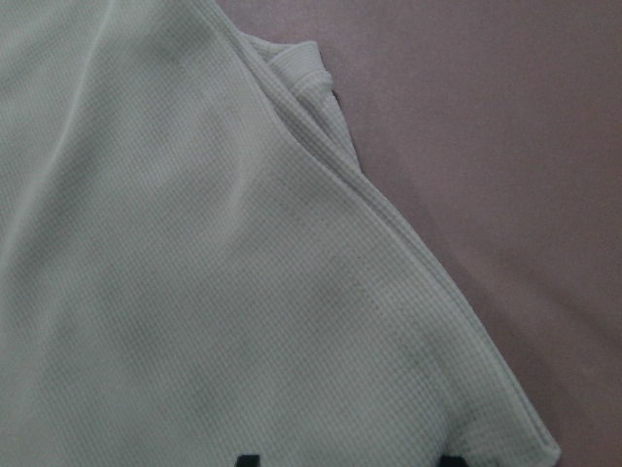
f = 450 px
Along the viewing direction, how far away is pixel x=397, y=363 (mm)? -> 151 mm.
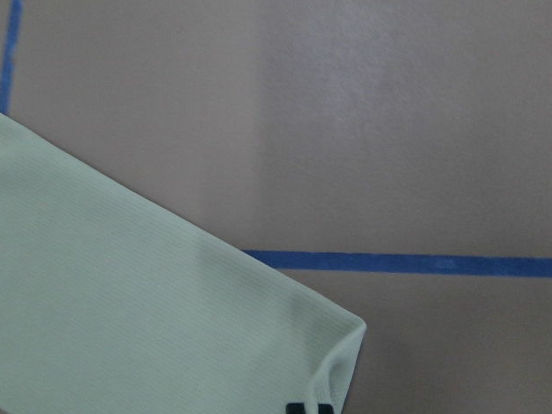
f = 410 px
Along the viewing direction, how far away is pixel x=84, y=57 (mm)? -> 277 mm.
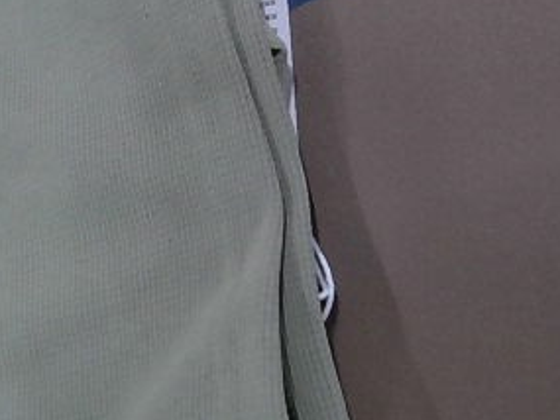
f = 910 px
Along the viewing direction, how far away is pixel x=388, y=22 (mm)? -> 267 mm.
